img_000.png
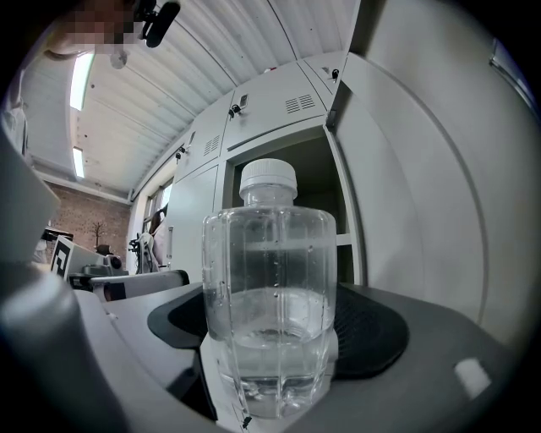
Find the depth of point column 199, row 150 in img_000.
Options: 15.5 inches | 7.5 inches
15.5 inches
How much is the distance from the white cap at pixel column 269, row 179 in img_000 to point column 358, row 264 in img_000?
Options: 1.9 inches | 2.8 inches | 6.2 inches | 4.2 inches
6.2 inches
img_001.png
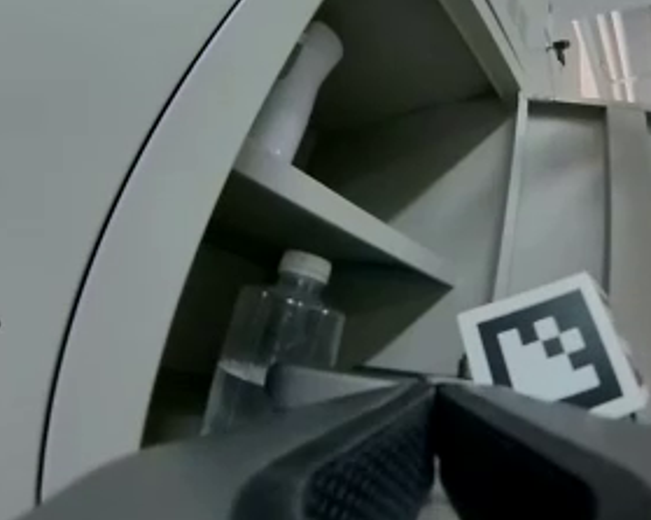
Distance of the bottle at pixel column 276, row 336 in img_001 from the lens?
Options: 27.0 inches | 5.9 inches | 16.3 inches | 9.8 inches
9.8 inches
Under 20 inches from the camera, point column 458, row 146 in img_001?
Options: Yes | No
Yes
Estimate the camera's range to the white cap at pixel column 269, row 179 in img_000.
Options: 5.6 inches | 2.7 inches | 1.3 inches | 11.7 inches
2.7 inches
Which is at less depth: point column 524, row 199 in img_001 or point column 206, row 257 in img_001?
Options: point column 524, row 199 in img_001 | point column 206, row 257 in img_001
point column 524, row 199 in img_001
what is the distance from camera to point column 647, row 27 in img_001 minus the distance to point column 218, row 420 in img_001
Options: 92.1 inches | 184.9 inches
92.1 inches
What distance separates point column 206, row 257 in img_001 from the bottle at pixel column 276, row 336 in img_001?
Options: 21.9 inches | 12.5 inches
12.5 inches
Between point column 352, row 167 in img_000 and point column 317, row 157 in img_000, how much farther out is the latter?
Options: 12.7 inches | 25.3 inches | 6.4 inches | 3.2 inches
6.4 inches
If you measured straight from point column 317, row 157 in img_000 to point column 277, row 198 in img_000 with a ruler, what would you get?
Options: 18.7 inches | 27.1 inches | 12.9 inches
12.9 inches
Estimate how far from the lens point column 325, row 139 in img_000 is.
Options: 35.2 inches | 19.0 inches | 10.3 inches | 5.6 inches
10.3 inches
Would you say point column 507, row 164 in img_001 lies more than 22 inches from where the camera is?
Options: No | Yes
No
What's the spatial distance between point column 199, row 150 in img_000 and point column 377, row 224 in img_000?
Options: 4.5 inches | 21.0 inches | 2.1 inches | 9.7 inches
21.0 inches
